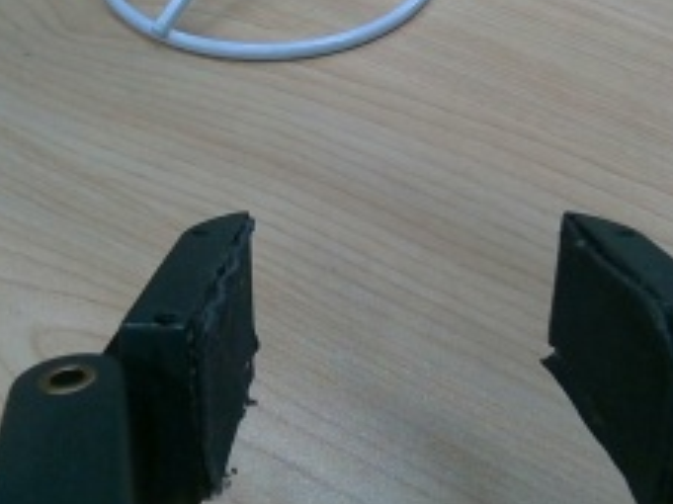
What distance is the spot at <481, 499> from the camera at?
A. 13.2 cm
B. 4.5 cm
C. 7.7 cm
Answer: A.
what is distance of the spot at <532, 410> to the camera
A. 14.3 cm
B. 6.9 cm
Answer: A.
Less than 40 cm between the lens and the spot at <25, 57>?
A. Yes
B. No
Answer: A.
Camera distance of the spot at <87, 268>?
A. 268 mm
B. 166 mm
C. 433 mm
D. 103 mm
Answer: B.
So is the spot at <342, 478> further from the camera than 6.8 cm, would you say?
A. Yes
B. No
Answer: A.
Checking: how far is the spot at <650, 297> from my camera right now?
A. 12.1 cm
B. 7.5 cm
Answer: B.
